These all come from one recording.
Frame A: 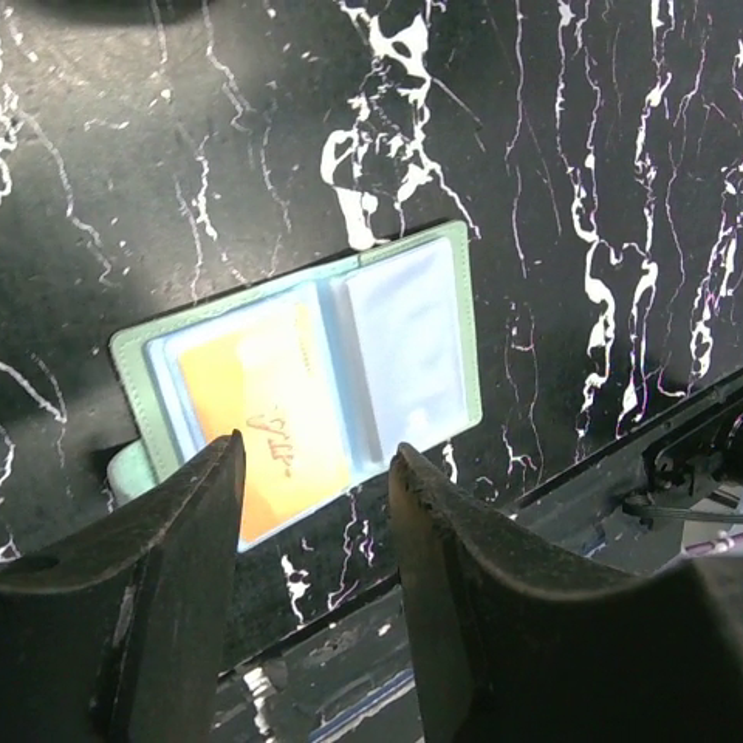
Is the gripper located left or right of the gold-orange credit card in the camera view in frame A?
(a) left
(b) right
(b) right

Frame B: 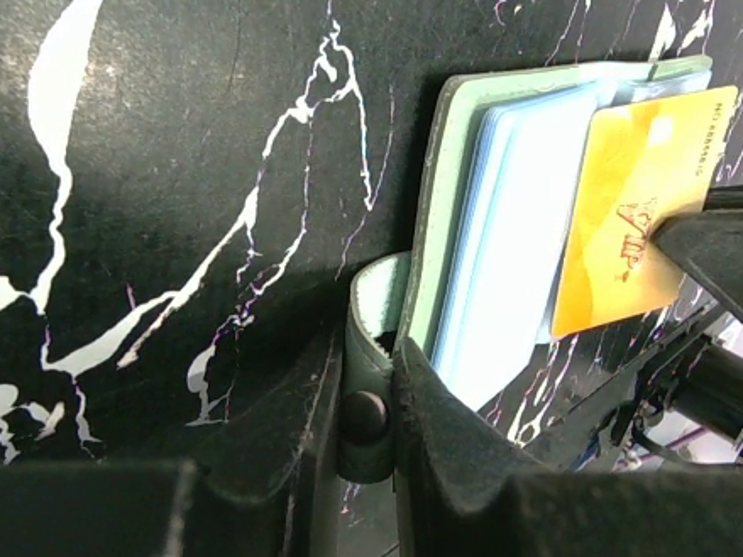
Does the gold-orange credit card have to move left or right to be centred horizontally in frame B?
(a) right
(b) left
(b) left

